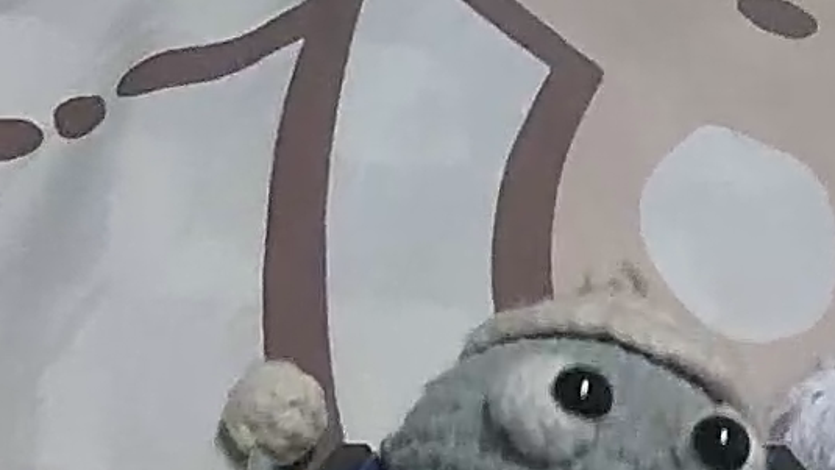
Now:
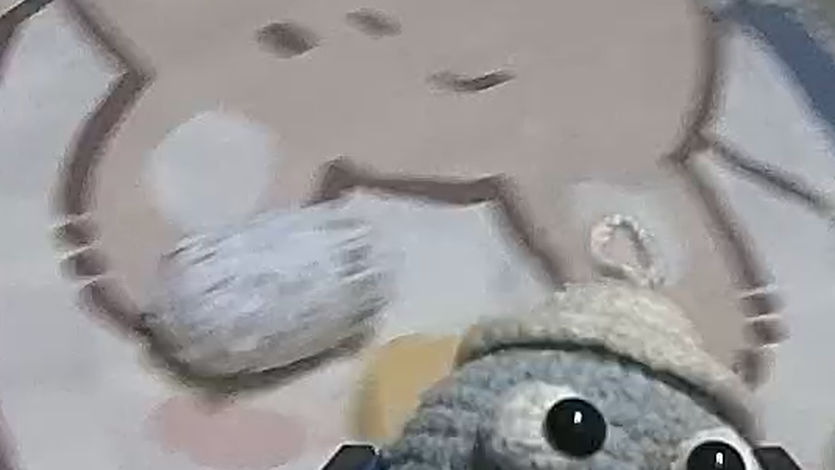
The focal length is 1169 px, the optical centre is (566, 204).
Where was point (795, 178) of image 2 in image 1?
out of view
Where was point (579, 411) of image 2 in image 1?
moved
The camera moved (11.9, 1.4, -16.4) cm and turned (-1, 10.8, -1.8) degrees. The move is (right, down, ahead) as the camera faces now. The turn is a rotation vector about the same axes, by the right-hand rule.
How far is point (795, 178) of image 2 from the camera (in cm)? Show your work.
Match in image 1: out of view, so can't triangulate
Depth by eye ≈ 52.9 cm
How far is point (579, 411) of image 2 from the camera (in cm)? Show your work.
Match in image 1: it moved, so can't triangulate
Depth by eye ≈ 12.8 cm
